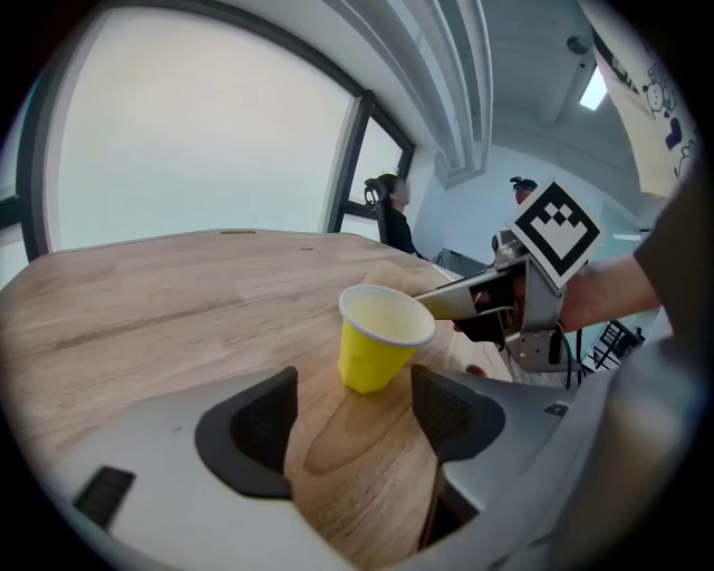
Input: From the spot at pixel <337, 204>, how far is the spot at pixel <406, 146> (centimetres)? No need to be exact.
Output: 109 centimetres
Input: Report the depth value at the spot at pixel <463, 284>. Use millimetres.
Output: 128 millimetres
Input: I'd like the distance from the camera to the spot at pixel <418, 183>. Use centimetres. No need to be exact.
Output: 156 centimetres
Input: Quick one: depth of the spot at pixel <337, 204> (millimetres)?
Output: 1113 millimetres
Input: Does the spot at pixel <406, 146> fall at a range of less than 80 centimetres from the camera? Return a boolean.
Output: false
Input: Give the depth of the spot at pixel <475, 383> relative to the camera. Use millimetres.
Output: 51 millimetres
